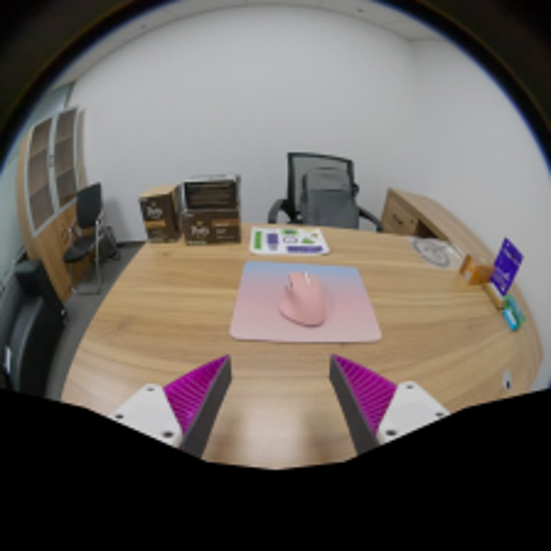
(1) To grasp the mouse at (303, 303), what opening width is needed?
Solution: 7.8cm
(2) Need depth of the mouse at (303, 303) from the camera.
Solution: 35.6cm
